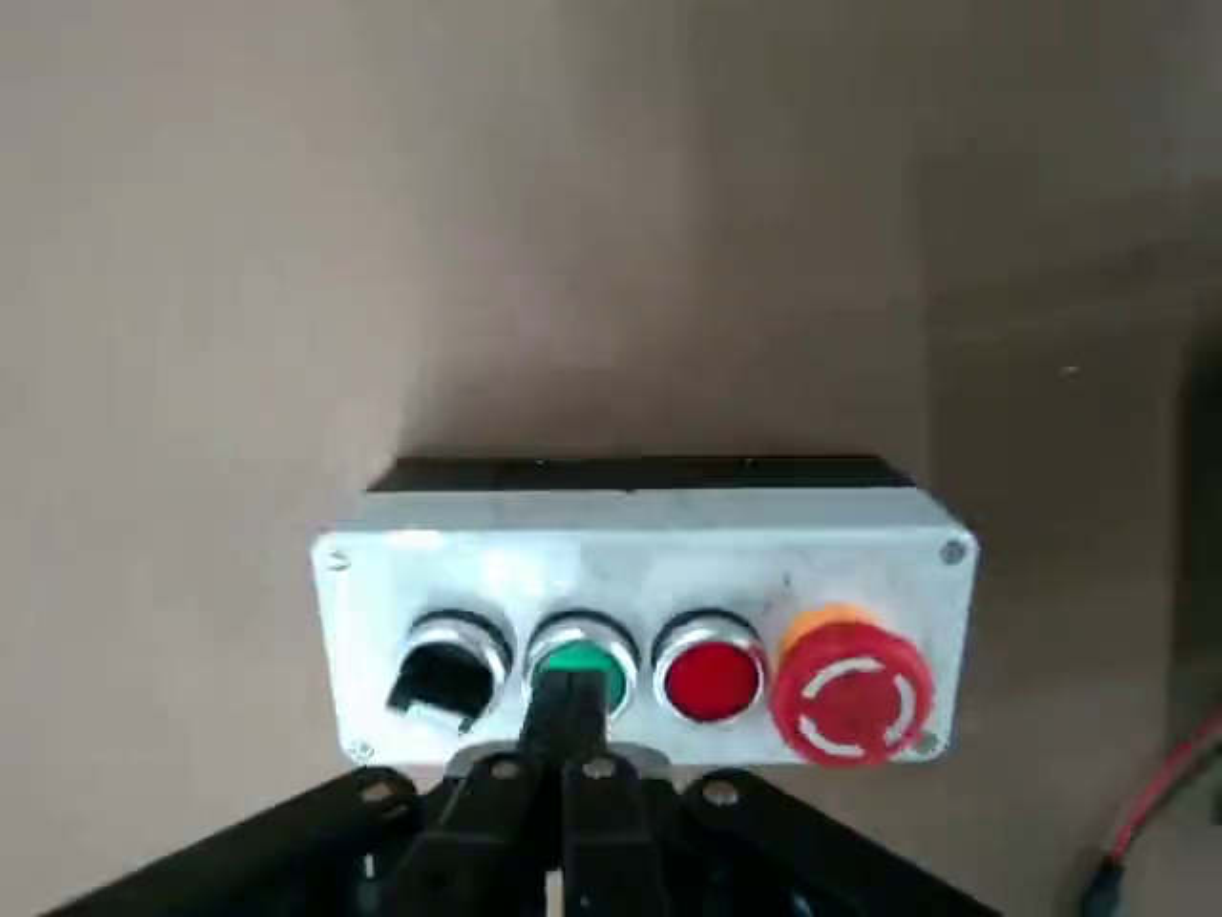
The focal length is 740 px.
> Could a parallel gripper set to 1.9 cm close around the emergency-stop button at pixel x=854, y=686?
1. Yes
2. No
2.
